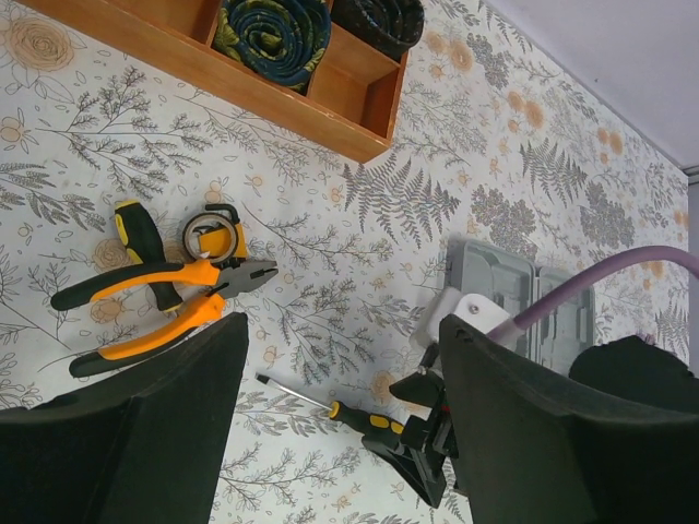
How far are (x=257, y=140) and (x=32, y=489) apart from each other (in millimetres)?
356

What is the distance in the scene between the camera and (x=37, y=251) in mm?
284

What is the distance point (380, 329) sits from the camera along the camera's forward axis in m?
0.418

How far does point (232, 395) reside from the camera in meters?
0.127

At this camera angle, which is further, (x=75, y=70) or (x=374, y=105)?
(x=374, y=105)

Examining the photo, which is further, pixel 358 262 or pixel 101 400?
pixel 358 262

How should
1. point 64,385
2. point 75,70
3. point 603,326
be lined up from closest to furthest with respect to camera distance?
1. point 64,385
2. point 75,70
3. point 603,326

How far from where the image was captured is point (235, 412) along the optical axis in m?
0.337

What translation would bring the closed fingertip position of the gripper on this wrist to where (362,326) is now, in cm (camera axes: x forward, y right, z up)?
(25.7, 1.3, -3.8)

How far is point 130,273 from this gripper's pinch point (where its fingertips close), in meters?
0.187

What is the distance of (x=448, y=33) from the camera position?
0.525m

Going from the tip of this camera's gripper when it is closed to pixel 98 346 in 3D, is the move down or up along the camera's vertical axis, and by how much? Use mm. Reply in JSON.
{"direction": "down", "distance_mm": 37}

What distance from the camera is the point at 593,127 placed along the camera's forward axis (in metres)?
0.675

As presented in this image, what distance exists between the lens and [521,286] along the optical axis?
52.1 centimetres

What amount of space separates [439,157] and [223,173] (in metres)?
0.252

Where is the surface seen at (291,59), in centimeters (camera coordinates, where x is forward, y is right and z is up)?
(35.0, -5.1, 17.3)

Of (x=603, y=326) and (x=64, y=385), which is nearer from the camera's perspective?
(x=64, y=385)

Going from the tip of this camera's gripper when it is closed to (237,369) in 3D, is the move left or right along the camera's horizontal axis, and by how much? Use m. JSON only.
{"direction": "left", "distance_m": 0.032}

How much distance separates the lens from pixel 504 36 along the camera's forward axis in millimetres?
585

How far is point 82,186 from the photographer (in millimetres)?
302

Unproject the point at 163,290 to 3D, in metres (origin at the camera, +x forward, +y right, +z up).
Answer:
(0.307, -0.137, -0.017)

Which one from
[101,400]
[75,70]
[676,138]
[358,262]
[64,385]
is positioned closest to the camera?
[101,400]

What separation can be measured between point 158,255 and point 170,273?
21 mm

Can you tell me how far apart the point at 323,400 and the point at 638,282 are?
0.588 meters

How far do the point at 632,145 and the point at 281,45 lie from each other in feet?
2.203

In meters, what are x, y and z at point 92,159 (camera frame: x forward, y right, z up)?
(0.308, -0.190, 0.079)

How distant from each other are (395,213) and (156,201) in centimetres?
23.0
